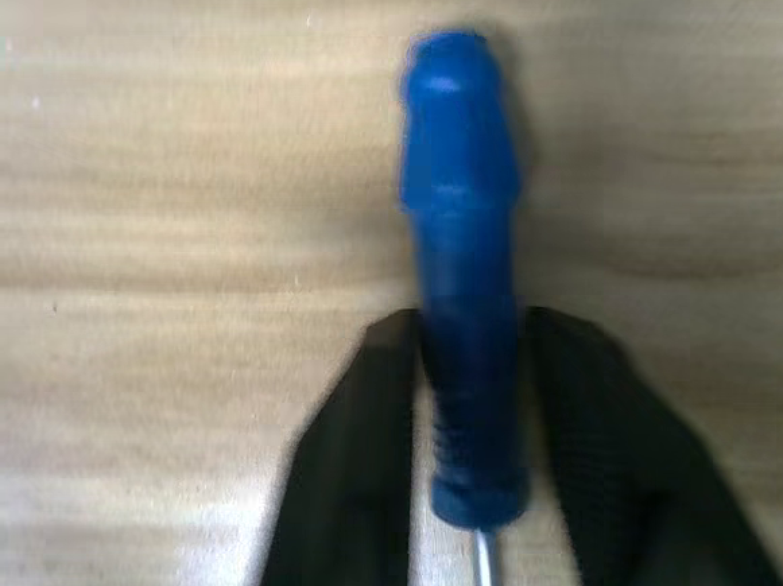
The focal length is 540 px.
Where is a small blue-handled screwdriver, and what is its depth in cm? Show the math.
Position in the image: (461, 248)
Edges: (456, 31), (467, 526)
Span in the image = sqrt((467 - 456)^2 + (526 - 31)^2) = 495 px
Actual span ≈ 8.7 cm
Depth = focal length * actual span / span in the image = 540 * 8.7 / 495 = 9.5 cm
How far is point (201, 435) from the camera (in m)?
0.108
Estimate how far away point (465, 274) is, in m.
0.089
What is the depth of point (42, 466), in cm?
11.0
